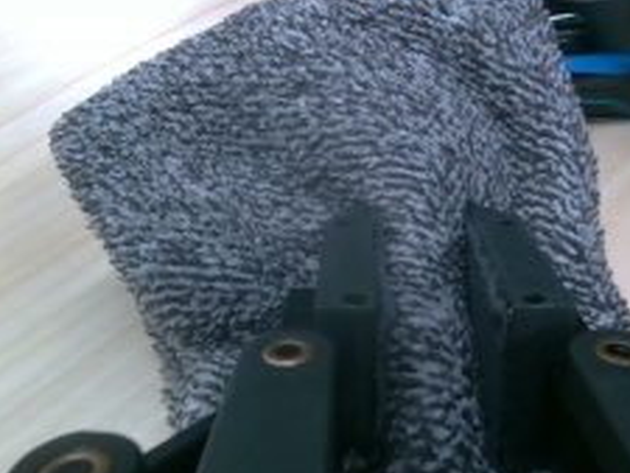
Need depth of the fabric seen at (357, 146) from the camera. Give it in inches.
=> 3.8 inches.
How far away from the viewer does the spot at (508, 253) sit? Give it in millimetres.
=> 80 millimetres.
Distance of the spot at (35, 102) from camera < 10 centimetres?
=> No.
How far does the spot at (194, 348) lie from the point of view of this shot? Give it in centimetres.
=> 9.2 centimetres.
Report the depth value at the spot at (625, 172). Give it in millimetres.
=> 189 millimetres.
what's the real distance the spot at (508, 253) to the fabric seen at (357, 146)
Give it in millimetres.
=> 30 millimetres.
